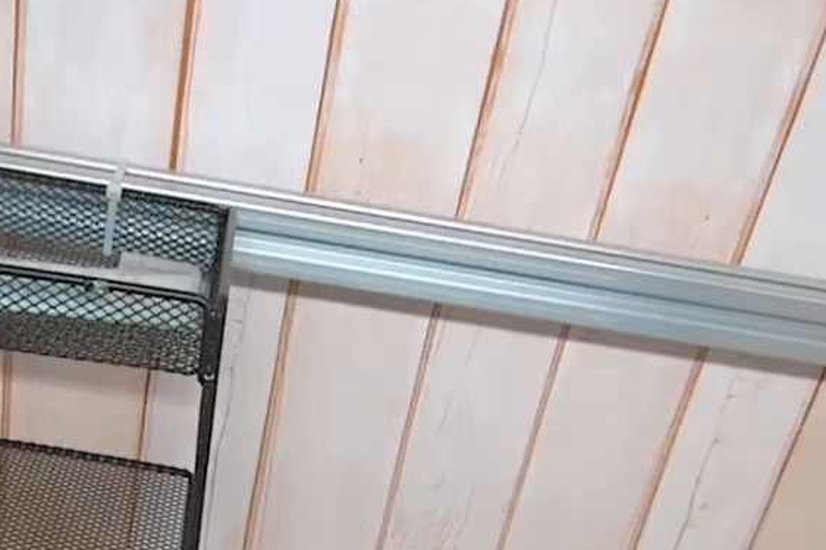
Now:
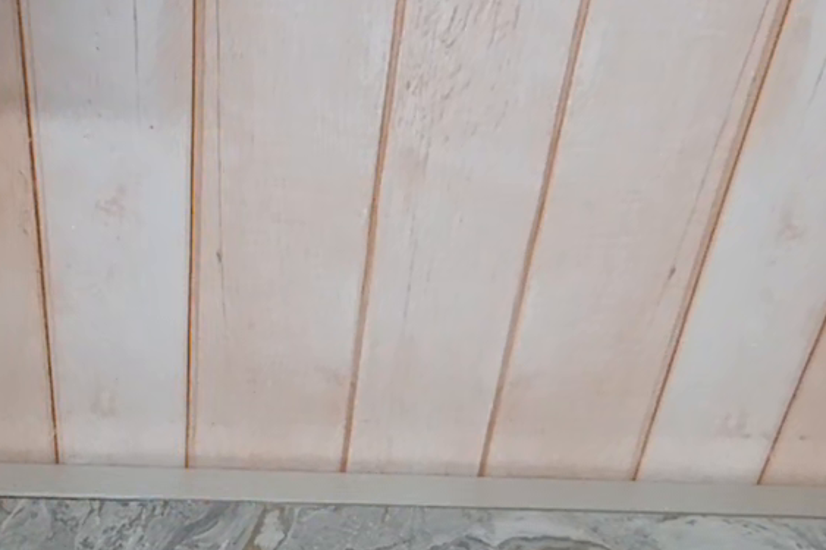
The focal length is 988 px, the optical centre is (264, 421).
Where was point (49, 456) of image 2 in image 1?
out of view
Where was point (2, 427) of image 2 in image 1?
out of view
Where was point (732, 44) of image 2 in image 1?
out of view
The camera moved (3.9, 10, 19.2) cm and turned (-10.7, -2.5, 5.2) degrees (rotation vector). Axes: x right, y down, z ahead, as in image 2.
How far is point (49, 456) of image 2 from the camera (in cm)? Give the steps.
In image 1: out of view, so can't triangulate
Estimated depth ≈ 46.1 cm
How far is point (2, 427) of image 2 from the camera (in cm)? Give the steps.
In image 1: out of view, so can't triangulate
Estimated depth ≈ 45.4 cm
